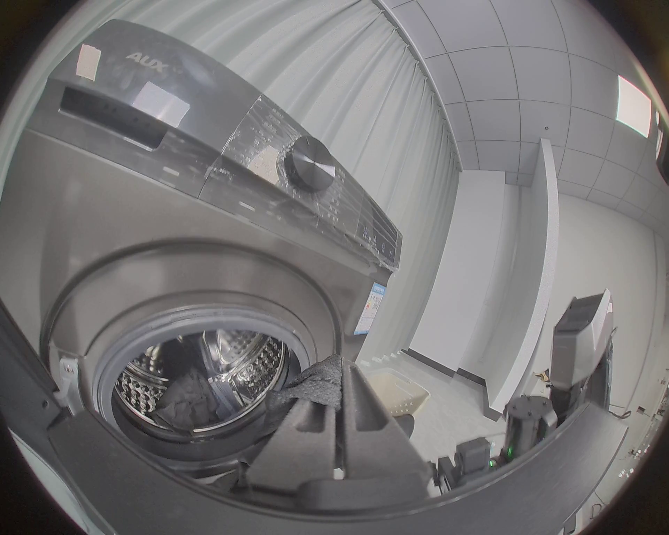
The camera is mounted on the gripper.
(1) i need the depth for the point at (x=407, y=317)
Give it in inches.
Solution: 76.0 inches
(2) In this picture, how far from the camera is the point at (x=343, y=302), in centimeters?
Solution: 29.6 centimeters
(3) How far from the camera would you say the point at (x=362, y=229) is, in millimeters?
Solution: 274 millimeters
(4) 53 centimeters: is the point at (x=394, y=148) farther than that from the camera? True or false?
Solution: True
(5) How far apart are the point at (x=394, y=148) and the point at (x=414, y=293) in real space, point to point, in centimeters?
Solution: 144.2 centimeters
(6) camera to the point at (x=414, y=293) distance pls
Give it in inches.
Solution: 73.3 inches
